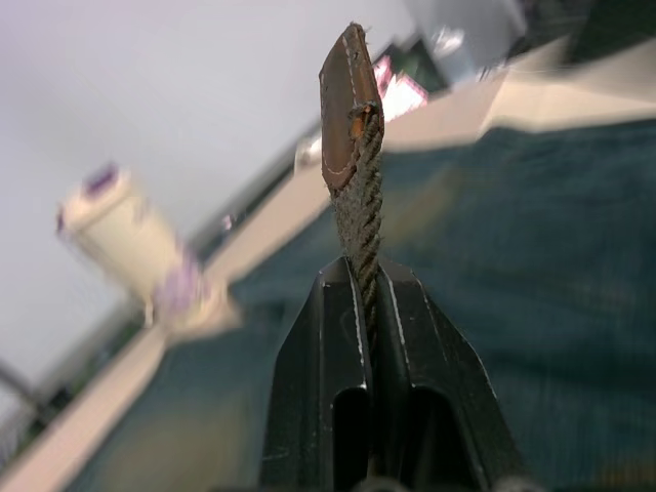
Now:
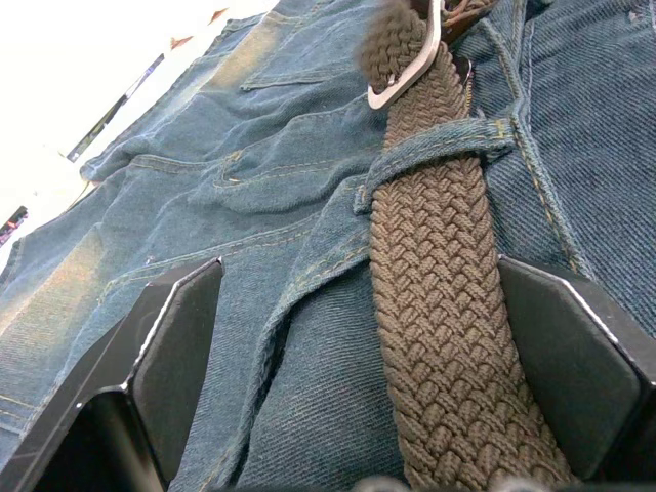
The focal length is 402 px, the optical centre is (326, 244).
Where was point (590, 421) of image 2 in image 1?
on the gripper
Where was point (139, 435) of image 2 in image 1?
on the gripper
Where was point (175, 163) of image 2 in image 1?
hidden
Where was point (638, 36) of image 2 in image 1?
out of view
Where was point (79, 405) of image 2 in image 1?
on the gripper
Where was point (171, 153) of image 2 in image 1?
hidden
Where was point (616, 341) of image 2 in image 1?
on the gripper
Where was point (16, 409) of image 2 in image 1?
out of view
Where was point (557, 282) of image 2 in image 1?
on the gripper
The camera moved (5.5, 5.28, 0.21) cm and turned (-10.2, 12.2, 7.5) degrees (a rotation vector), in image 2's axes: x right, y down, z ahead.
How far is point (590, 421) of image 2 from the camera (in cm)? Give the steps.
Same point in image 1: it moves with the camera, so can't triangulate
Depth by eye: about 6.5 cm
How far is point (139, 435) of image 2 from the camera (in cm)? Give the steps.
Same point in image 1: it moves with the camera, so can't triangulate
Depth by eye: about 6.0 cm
